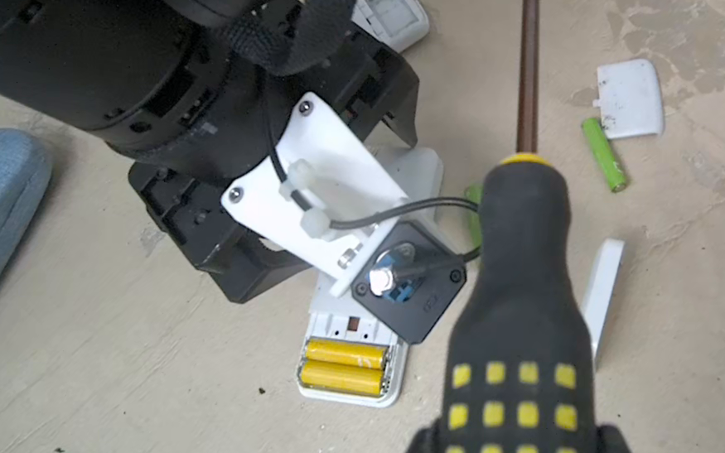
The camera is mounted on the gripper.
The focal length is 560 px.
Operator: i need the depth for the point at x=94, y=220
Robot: Depth: 41.2 centimeters.
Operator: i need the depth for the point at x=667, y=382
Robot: Depth: 24.5 centimeters.
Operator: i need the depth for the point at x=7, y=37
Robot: Depth: 16.3 centimeters.
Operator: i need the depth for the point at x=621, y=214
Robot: Depth: 27.8 centimeters.
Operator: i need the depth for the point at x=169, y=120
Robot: Depth: 20.1 centimeters.
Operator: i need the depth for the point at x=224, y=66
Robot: Depth: 20.3 centimeters.
